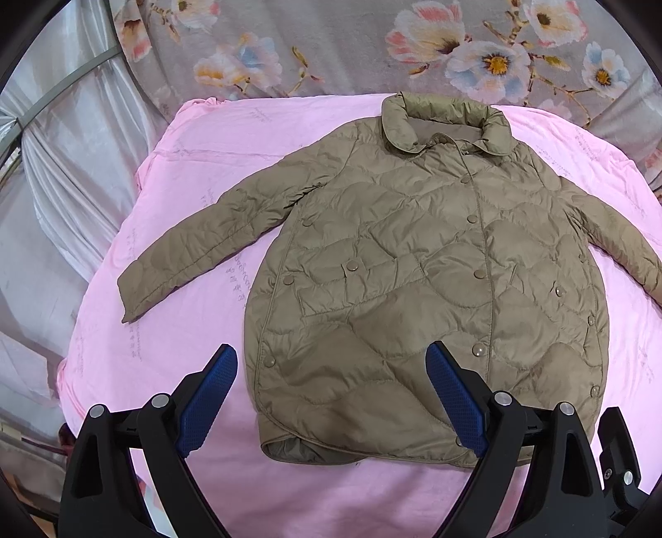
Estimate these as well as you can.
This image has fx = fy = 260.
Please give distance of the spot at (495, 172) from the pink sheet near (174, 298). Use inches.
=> 21.9
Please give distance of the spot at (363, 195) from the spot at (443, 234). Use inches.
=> 5.0
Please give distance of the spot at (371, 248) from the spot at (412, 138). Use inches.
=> 9.2
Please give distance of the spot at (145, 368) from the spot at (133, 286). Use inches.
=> 6.0
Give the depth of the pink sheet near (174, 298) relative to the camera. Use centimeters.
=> 34.5
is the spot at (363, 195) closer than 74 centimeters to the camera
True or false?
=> true
